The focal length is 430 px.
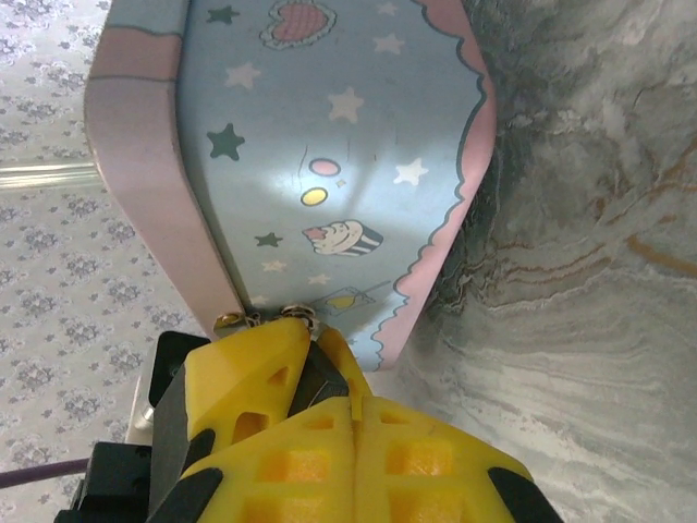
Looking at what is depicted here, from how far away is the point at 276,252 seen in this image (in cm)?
10.8

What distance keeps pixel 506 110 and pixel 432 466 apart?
0.344ft

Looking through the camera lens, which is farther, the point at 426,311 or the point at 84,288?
the point at 84,288

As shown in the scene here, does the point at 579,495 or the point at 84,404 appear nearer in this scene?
the point at 579,495

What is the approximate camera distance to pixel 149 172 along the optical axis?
0.084 m

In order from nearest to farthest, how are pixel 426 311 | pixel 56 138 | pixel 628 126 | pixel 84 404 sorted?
pixel 628 126 < pixel 426 311 < pixel 84 404 < pixel 56 138

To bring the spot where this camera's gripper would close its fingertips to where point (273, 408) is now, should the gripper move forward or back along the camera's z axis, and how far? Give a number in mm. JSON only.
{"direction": "forward", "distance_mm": 20}

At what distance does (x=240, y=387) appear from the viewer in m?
0.109

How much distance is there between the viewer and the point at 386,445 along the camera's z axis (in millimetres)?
71

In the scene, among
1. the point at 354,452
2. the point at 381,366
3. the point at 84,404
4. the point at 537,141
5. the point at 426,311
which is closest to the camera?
the point at 354,452

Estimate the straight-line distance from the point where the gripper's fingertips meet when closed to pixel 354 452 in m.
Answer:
0.026

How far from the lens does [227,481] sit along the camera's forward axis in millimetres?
61

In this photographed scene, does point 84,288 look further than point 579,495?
Yes

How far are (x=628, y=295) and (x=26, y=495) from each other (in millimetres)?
782

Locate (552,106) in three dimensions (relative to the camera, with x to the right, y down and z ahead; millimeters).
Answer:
(53, -41, 111)

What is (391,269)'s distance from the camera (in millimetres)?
117

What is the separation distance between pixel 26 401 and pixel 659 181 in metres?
0.809

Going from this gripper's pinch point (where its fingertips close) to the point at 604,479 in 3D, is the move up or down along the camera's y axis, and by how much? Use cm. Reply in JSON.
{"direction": "down", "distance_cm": 2.2}

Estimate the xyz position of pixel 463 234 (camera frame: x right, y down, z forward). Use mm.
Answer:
(44, -11, 166)

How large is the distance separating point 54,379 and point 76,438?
0.098 m

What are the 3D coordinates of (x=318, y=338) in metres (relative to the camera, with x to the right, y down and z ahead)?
(-0.010, 0.024, 0.135)

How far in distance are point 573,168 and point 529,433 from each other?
3.43 inches

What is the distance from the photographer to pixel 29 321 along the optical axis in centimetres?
67.5

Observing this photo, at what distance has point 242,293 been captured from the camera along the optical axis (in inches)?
4.99

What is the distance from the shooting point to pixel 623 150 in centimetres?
9.3

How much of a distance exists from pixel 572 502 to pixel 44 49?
0.728 metres

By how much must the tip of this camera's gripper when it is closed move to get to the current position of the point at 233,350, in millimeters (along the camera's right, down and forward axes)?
(-34, -10, 28)
